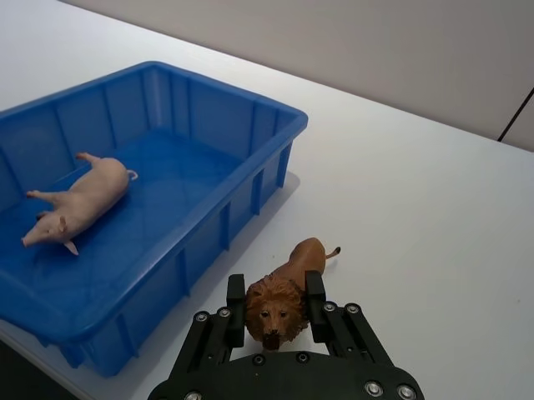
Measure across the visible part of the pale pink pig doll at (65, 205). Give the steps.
True span ≈ 8.0 cm
Edges: (37, 242), (102, 158)
Span in pixels = √((102 - 37)² + (242 - 158)²) = 106 px
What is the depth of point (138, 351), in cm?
18.6
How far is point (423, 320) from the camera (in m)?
0.23
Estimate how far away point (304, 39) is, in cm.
50.3
